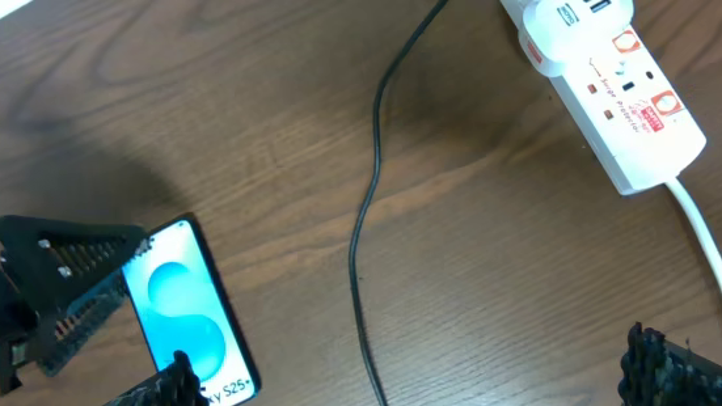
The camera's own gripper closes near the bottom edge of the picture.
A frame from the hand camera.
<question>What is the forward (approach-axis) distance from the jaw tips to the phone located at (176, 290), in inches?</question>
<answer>8.8 in</answer>
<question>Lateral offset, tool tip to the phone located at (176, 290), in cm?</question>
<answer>left by 18.4 cm</answer>
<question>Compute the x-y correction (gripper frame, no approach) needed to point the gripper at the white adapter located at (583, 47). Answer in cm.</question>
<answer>right by 12.2 cm / up by 6.7 cm</answer>
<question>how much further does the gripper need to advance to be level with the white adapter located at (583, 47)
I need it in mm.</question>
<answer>237 mm</answer>
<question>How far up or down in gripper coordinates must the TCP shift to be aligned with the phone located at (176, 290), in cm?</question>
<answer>down by 11.5 cm</answer>
